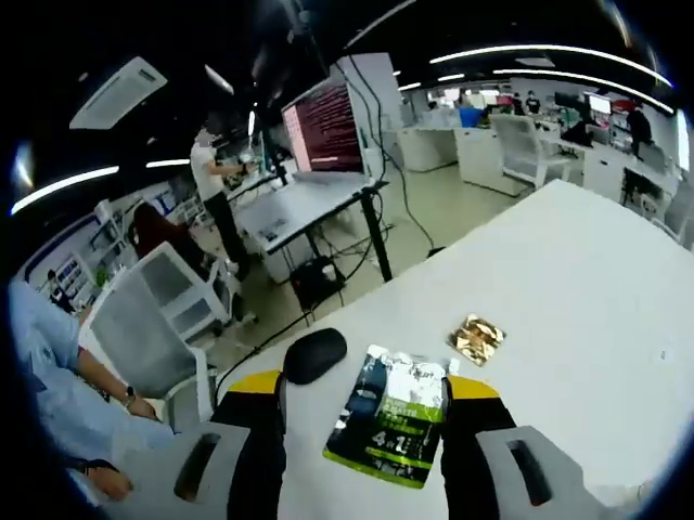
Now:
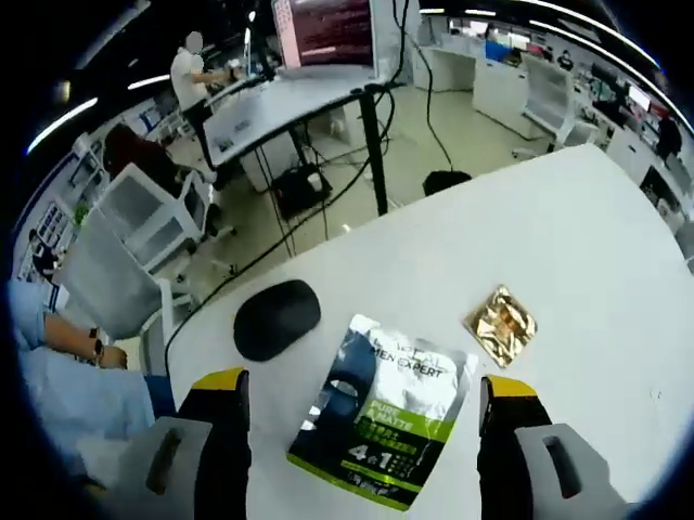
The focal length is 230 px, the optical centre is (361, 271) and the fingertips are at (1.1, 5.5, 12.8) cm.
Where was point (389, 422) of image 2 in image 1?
[400, 412]
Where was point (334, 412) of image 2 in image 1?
[360, 411]
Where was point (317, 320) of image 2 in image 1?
[344, 351]
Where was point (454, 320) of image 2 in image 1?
[439, 339]
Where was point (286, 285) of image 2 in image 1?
[321, 329]
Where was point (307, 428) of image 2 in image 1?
[339, 426]
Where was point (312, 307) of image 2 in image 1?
[340, 343]
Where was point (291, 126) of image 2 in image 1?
[315, 223]
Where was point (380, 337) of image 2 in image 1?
[388, 357]
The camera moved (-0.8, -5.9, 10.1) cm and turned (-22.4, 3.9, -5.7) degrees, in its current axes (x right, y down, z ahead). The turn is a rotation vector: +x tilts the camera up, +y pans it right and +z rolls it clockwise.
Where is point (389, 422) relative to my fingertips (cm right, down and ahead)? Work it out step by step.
Match in image 1: (400, 412)
Lens distortion: large, but it mostly cancels out here
Without the rotation = (400, 412) rotated by (22.4, -3.9, 5.7) degrees = (372, 309)
Disparity in y = 309 − 422 = -113 px
Pixels from centre = 309 − 271 = 38 px
Depth = (focal length × move down − pixels from centre × move ahead) / disparity = (230 × (-5.9) − 38 × 10.1) / (-113) = (-1357 − 383.8) / (-113) = -1740.8 / (-113) = 15.4 cm
Right of the camera ≈ 2.2 cm
Down from the camera ≈ 12.1 cm
From the fingertips = (right, down, depth) − fingertips = (2.2, 12.1, 15.4) − (1.1, 5.5, 12.8) = (1.1, 6.6, 2.6) cm
Between the fingers? no
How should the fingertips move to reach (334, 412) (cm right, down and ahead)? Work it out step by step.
Match in image 1: (360, 411)
Lens distortion: large, but it mostly cancels out here
Without the rotation = (360, 411) rotated by (22.4, -3.9, 5.7) degrees = (337, 306)
Disparity in y = 306 − 412 = -106 px
Pixels from centre = 306 − 271 = 35 px
Depth = (focal length × move down − pixels from centre × move ahead) / disparity = (230 × (-5.9) − 35 × 10.1) / (-106) = (-1357 − 353.5) / (-106) = -1710.5 / (-106) = 16.1 cm
Right of the camera ≈ -2.2 cm
Down from the camera ≈ 11.5 cm
From the fingertips = (right, down, depth) − fingertips = (-2.2, 11.5, 16.1) − (1.1, 5.5, 12.8) = (-3.3, 6.0, 3.3) cm
Between the fingers? no
